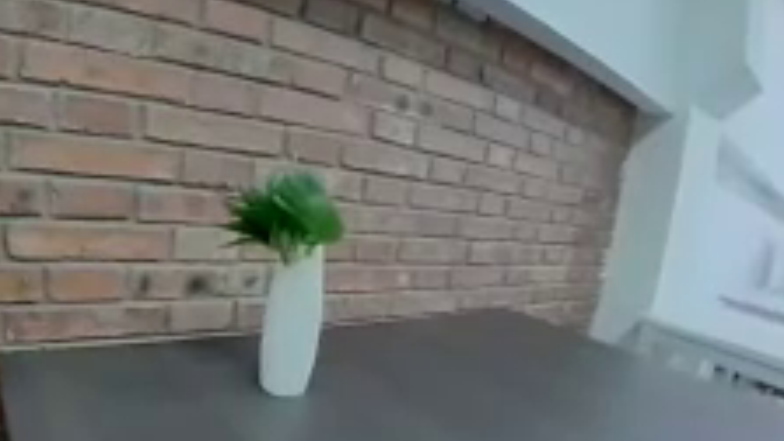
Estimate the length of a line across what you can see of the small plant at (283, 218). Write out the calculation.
Physical size ≈ 12.9 cm
Endpoints: (236, 240), (332, 197)
Size in the image = √((332 - 236)² + (240 - 197)²) = 105 px
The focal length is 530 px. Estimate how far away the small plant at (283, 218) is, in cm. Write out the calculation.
Distance = focal length · physical size / size in the image = 530 · 12.9 / 105 = 65.1 cm
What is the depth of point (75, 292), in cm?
71.2
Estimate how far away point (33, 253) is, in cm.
66.6
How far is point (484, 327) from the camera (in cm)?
114.8
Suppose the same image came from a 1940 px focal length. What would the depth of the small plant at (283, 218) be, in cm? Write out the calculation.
Distance = focal length · physical size / size in the image = 1940 · 12.9 / 105 = 238.3 cm
